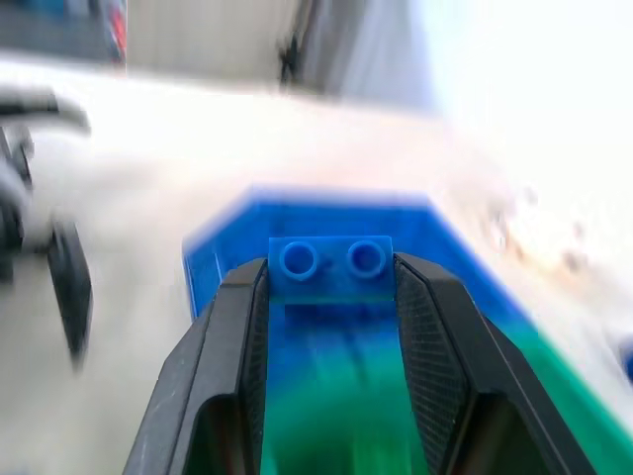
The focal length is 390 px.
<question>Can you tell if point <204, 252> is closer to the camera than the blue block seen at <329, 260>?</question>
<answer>No.</answer>
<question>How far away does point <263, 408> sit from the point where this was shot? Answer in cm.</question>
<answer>About 7.6 cm.</answer>
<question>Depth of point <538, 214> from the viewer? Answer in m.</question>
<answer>About 0.453 m.</answer>
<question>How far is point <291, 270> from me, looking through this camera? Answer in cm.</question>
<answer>About 9.9 cm.</answer>
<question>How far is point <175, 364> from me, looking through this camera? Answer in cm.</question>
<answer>About 6.4 cm.</answer>
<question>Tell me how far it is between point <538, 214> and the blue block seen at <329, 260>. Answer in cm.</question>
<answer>About 44.2 cm.</answer>
